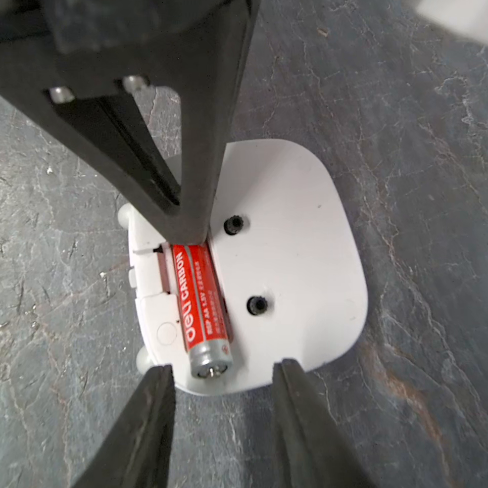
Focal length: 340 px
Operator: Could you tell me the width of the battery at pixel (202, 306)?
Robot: 1.7 centimetres.
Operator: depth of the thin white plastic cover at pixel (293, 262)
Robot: 14.5 centimetres.
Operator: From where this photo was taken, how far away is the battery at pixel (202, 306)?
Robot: 12.7 centimetres.
